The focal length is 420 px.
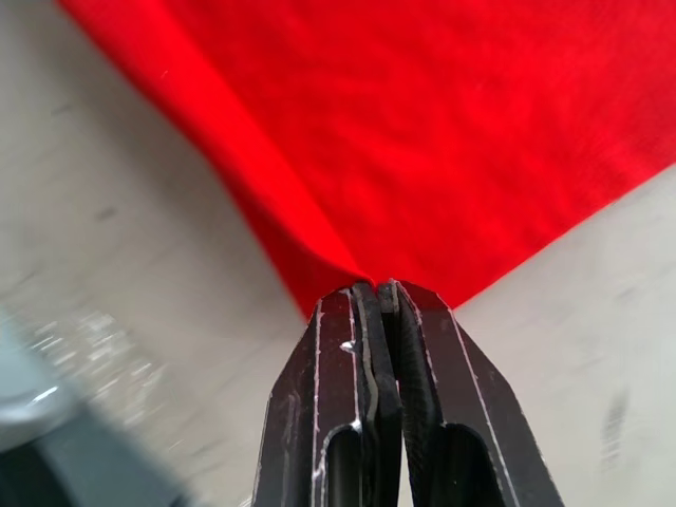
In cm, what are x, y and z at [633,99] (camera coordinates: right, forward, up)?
(8.8, 12.1, 4.5)

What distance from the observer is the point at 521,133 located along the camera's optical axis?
121 mm

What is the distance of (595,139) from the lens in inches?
4.83

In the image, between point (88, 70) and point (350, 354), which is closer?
point (350, 354)

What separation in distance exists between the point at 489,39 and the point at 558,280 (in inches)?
2.86

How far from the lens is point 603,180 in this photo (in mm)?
123

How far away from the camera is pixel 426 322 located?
7.2cm

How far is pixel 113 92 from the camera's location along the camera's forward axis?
0.111 m

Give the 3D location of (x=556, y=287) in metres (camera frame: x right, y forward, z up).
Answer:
(0.065, 0.123, -0.011)

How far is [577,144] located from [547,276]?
0.041 metres

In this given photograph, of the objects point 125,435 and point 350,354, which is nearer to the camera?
point 350,354

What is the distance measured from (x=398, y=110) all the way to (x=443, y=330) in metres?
0.069

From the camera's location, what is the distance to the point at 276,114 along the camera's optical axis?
111 mm

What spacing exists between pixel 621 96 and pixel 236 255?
12.2cm

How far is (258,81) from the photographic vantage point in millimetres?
109

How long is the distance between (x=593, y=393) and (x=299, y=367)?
0.107 meters

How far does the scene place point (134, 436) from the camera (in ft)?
0.372

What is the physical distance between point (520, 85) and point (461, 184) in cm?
3.4

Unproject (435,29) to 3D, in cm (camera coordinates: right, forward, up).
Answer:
(2.7, 11.3, 6.2)

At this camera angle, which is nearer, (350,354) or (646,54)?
(350,354)

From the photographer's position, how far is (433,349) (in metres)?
0.067
